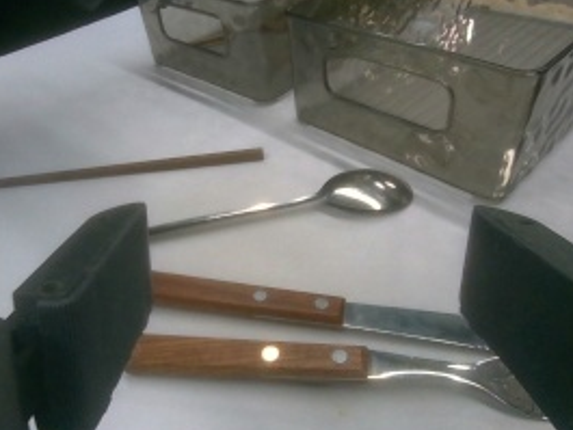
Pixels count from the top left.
### The spot at column 197, row 219 to the spot at column 176, row 310, how far?
1: 6.4 in
2: 2.3 in
3: 3.9 in
2: 2.3 in

### What is the depth value of the spot at column 550, row 223?
1: 17.5 in
2: 5.3 in
3: 2.9 in
4: 9.6 in
4: 9.6 in

### Between the spot at column 556, row 266 and the spot at column 165, row 137, which is at greater depth?
1: the spot at column 556, row 266
2: the spot at column 165, row 137
2: the spot at column 165, row 137

### I need to know which is nearer the camera, the spot at column 197, row 219 or the spot at column 163, row 372.
1: the spot at column 163, row 372
2: the spot at column 197, row 219
1: the spot at column 163, row 372

### Compute the depth of the spot at column 176, row 310 in camera coordinates.
1: 8.6 in
2: 40.0 in
3: 85.9 in
4: 18.6 in
1: 8.6 in

